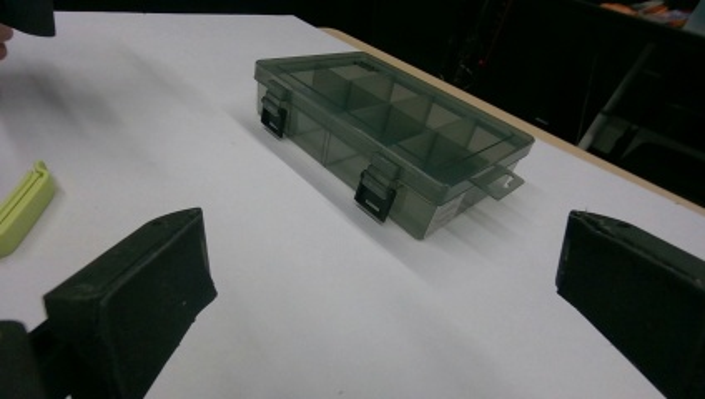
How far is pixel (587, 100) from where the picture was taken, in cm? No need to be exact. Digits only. 161
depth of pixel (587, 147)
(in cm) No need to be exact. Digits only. 149
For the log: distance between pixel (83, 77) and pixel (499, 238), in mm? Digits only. 374
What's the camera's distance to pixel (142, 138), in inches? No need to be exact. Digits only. 10
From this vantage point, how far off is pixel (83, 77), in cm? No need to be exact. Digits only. 32
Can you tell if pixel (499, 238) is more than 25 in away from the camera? no
